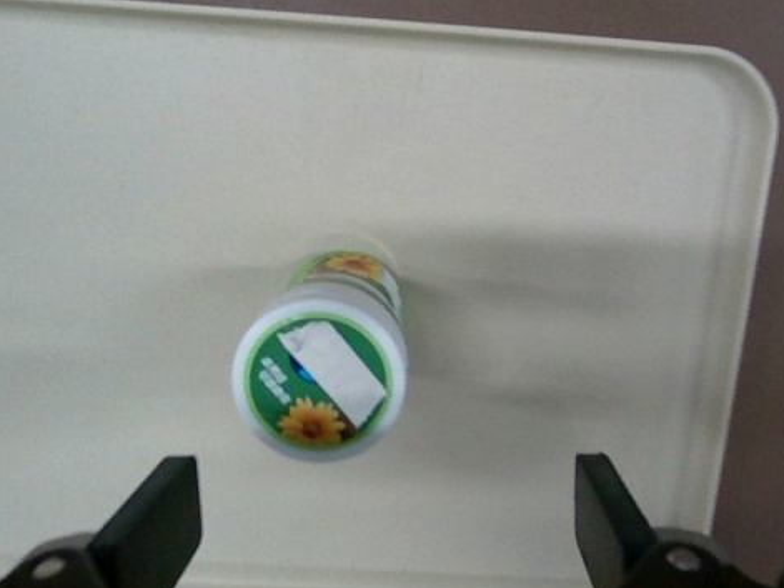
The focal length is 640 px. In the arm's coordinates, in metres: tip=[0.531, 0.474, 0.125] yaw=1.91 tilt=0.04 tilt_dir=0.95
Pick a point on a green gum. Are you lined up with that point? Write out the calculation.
Green gum: pixel (320, 375)
Where the gripper would land: (396, 386)
Offset right in the image ≈ -0.023 m
Offset up in the image ≈ 0.005 m
Image right, in the arm's axes = (cos(yaw), sin(yaw)) = (cos(1.91), sin(1.91)) = (-0.333, 0.943)
Image up, in the arm's axes = (-sin(yaw), cos(yaw)) = (-0.943, -0.333)
Move = offset right * image right + offset up * image up = -0.023 * (-0.333, 0.943) + 0.005 * (-0.943, -0.333) = (0.003, -0.023) m
Goal = tip + move = (0.531, 0.474) + (0.003, -0.023) = (0.534, 0.451) m
Length of the move = sqrt(0.003^2 + (-0.023)^2) = 0.023 m
Lined up (within 0.02 m)? 0.023 >= 0.02, so no
